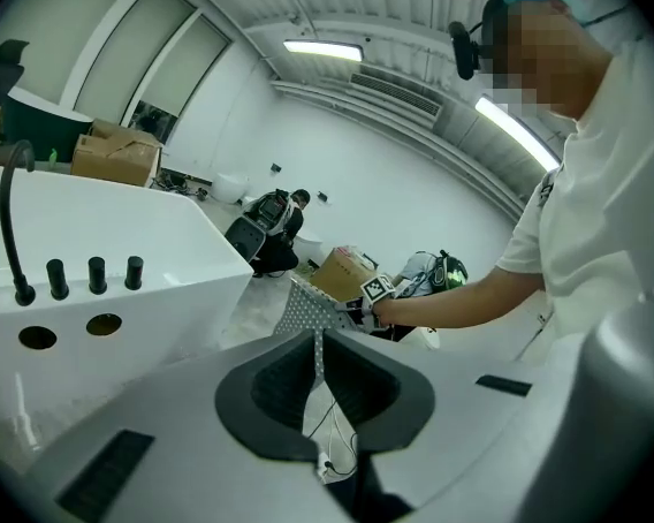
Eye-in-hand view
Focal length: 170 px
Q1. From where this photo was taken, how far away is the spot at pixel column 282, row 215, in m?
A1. Approx. 1.289 meters.

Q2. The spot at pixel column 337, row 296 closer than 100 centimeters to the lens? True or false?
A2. False.

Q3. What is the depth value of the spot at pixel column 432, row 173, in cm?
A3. Approx. 218.9 centimeters.

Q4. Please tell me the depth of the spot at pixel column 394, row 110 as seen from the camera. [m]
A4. Approx. 1.735 meters.

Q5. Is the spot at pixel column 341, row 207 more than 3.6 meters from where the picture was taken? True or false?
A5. False.

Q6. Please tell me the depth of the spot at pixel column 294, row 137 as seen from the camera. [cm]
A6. Approx. 271.2 centimeters.

